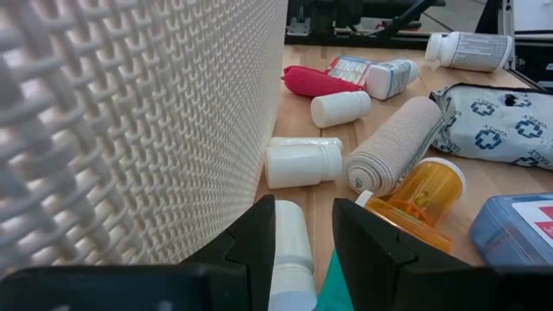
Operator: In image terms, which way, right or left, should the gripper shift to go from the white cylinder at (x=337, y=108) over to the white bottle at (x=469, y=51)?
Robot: right
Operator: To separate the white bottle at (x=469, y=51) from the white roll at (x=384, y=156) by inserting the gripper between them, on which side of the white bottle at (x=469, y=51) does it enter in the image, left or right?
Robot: left
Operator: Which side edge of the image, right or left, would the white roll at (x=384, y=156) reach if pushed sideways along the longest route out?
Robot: left
